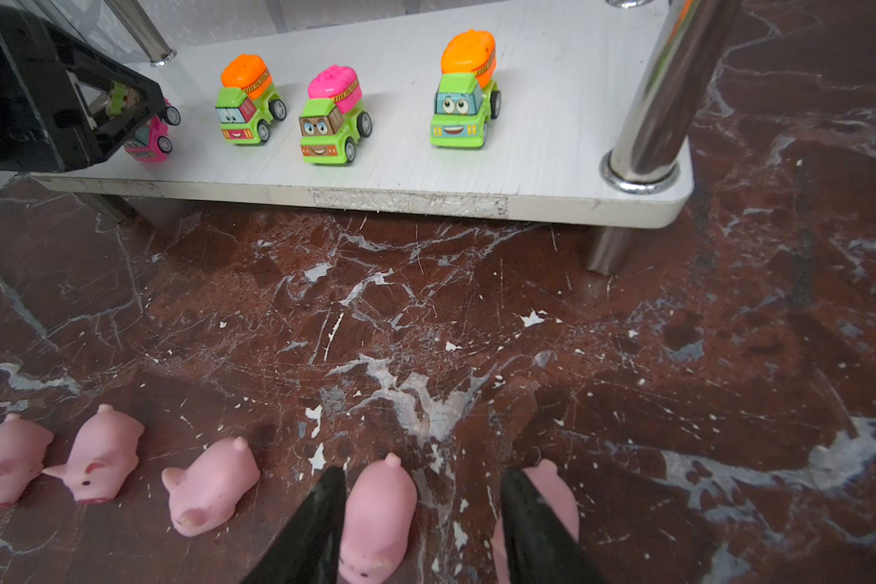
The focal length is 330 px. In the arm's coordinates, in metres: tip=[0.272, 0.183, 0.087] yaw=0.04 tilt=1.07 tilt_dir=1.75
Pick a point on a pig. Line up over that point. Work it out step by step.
Pig: pixel (375, 510)
Where the gripper would land: (455, 501)
Offset right in the picture: about -0.031 m
Offset up in the picture: about -0.004 m
Picture right, in the arm's axes = (cos(yaw), sin(yaw)) = (cos(0.04), sin(0.04)) = (0.999, 0.040)
Picture up, in the arm's axes = (-sin(yaw), cos(yaw)) = (-0.040, 0.999)
Move = offset right * picture right + offset up * picture up = -0.031 * (0.999, 0.040) + (-0.004) * (-0.040, 0.999) = (-0.031, -0.005) m
Goal = tip + move = (0.272, 0.183) + (-0.031, -0.005) = (0.241, 0.178) m
Length of the move = sqrt((-0.031)^2 + (-0.005)^2) = 0.031 m
Already lined up (within 0.02 m)? 0.031 >= 0.02, so no
